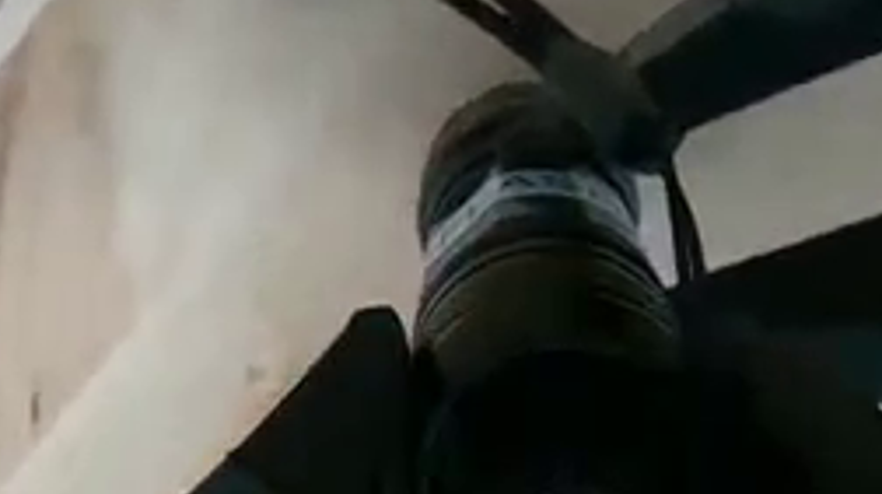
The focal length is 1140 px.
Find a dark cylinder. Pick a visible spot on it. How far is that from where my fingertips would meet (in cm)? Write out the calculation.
Where the fingertips would meet: at (584, 379), depth ≈ 10.9 cm
Dark cylinder: at (551, 474), depth ≈ 9.4 cm
Ahead = object depth − fingertip depth = 9.4 − 10.9 = -1.5 cm
Right of the fingertips ≈ -0.4 cm
Down from the fingertips ≈ 0.5 cm
Straight-line distance = √(ahead² + right² + down²) = √((-1.5)² + (-0.4)² + 0.5²) = 1.6 cm
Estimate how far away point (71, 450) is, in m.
0.209
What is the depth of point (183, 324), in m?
0.205
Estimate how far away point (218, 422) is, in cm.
20.8
